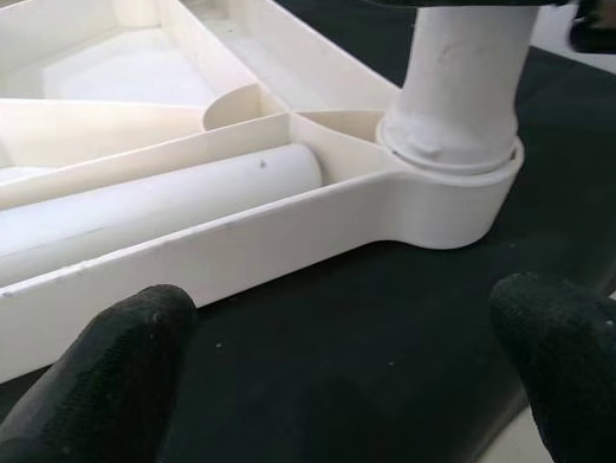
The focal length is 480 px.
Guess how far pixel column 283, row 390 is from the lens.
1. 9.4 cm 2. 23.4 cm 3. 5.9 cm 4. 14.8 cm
4
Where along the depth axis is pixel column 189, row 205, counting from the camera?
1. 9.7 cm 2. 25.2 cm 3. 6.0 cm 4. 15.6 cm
4
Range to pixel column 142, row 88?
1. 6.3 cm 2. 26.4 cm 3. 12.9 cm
2
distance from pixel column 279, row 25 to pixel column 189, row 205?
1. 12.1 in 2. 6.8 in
2
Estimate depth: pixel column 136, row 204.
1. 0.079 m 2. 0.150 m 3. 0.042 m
2
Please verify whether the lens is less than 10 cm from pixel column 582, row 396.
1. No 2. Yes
2
